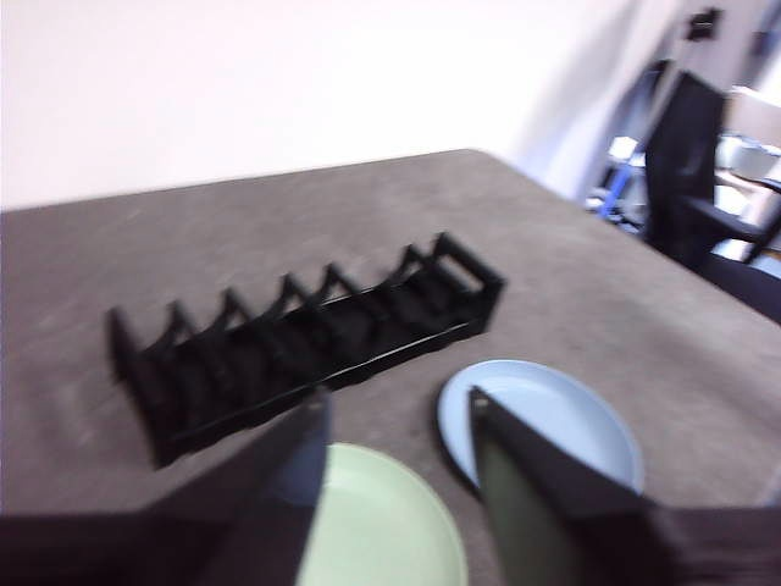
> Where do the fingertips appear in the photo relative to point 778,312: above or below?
In the photo, the fingertips are below point 778,312.
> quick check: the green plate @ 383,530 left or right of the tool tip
I'm going with left.
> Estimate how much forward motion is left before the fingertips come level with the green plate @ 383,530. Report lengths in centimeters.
Around 23.5 cm to go.
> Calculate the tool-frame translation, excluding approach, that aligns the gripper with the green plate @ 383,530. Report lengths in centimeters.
Go 1.3 cm left and 26.1 cm down.
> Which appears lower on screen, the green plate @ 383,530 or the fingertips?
The green plate @ 383,530 is lower in the picture.
